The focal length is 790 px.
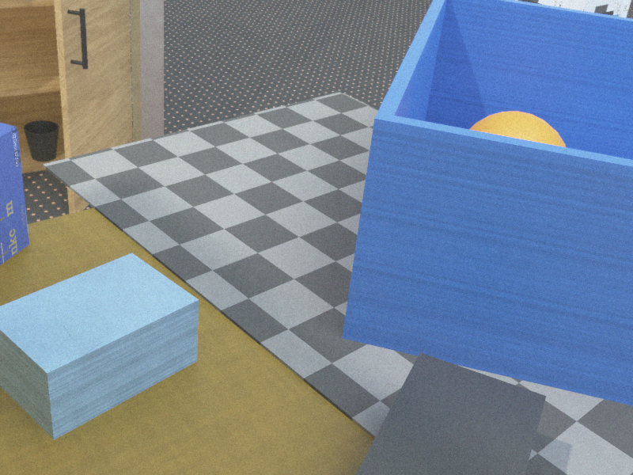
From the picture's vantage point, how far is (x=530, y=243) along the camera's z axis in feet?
1.146

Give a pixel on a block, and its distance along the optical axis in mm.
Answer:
(95,342), 326 mm

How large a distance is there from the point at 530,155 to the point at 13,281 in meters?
0.271

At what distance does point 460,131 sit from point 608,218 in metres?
0.073

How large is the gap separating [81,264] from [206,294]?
7.4 centimetres

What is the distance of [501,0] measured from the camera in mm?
545

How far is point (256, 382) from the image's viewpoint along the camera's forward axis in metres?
0.368

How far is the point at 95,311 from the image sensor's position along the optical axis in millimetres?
343

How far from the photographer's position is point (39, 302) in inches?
13.57

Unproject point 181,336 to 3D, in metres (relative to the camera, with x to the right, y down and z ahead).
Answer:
(-0.062, 0.045, 0.360)

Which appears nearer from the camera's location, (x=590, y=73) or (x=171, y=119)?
(x=590, y=73)

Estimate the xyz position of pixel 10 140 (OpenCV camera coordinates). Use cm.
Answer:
(-15.8, -5.0, 40.7)

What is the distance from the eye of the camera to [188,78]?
2630 millimetres

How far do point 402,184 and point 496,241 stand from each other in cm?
5.0

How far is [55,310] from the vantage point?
0.341 meters

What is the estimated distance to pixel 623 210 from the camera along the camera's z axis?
332 millimetres

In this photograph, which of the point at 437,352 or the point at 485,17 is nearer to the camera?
the point at 437,352

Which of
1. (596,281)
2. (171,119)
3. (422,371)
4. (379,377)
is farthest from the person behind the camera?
(171,119)
